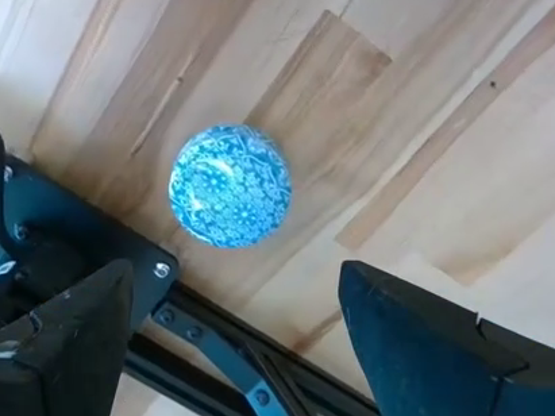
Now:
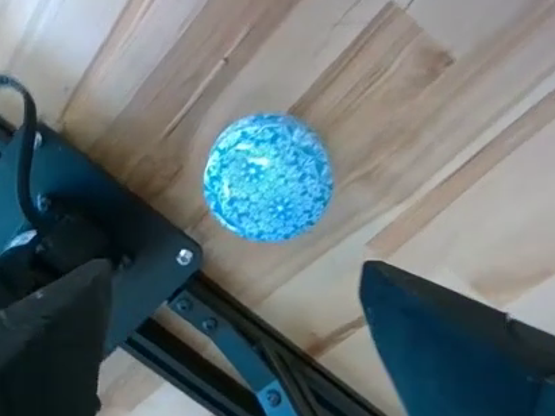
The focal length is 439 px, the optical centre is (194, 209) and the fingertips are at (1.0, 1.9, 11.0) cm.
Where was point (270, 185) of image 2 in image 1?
[232, 193]
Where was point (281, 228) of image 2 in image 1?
[248, 234]
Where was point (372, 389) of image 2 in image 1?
[357, 380]
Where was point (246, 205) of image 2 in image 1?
[211, 215]
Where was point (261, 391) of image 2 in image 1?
[249, 392]
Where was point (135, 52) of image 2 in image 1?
[94, 80]
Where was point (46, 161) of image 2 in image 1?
[19, 192]
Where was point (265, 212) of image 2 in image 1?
[230, 220]
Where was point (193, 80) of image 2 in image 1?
[151, 101]
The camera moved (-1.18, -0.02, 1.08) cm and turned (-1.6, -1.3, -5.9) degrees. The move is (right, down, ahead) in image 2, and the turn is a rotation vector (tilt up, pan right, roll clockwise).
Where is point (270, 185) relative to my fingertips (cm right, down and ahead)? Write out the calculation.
In image 1: (232, 193)
Lens distortion: small
Without the rotation = (232, 193) rotated by (1.6, 1.3, 5.9) degrees = (244, 185)
Disparity in x = 244 − 270 = -26 px
Pixels from centre = 244 − 194 = 50 px
Depth = (focal length × move right − pixels from centre × move ahead) ÷ disparity = (439 × (-1.18) − 50 × 1.08) ÷ (-26) = (-518.02 − 54) ÷ (-26) = -572.02 ÷ (-26) = 22.0 cm
Right of the camera = (x − centre x) × depth ÷ focal length = (270 − 194) × 22.0 ÷ 439 = 3.8 cm
Down from the camera = (y − centre y) × depth ÷ focal length = (185 − 209) × 22.0 ÷ 439 = -1.2 cm
From the fingertips = (right, down, depth) − fingertips = (3.8, -1.2, 22.0) − (1.0, 1.9, 11.0) = (2.8, -3.1, 11.0) cm
Is that point where the fingertips would close? no
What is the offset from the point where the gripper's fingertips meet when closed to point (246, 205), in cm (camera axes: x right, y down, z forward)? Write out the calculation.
In image 1: (211, 215)
Lens distortion: small
Without the rotation = (211, 215) rotated by (1.6, 1.3, 5.9) degrees = (221, 205)
Disparity in x = 221 − 246 = -25 px
Pixels from centre = 221 − 194 = 27 px
Depth = (focal length × move right − pixels from centre × move ahead) ÷ disparity = (439 × (-1.18) − 27 × 1.08) ÷ (-25) = (-518.02 − 29.16) ÷ (-25) = -547.18 ÷ (-25) = 21.9 cm
Right of the camera = (x − centre x) × depth ÷ focal length = (246 − 194) × 21.9 ÷ 439 = 2.6 cm
Down from the camera = (y − centre y) × depth ÷ focal length = (205 − 209) × 21.9 ÷ 439 = -0.2 cm
From the fingertips = (right, down, depth) − fingertips = (2.6, -0.2, 21.9) − (1.0, 1.9, 11.0) = (1.6, -2.1, 10.9) cm
Is that point where the fingertips would close? no
